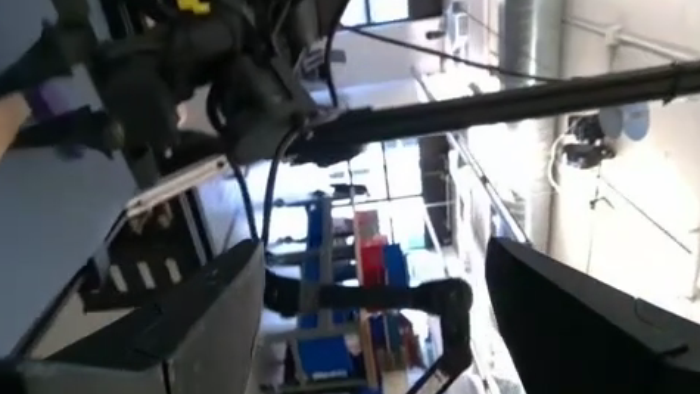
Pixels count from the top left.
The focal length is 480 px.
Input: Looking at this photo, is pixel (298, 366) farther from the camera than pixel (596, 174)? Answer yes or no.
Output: no
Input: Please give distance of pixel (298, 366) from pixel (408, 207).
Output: ~1.99 m
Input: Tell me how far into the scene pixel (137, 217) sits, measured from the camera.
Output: ~0.65 m
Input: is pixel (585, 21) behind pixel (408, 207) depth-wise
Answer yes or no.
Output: no
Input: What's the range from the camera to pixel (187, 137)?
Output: ~0.62 m
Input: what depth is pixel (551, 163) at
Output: ~4.11 m
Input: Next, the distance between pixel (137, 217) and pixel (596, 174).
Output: ~3.75 m
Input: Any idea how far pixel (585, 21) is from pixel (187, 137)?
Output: ~3.68 m
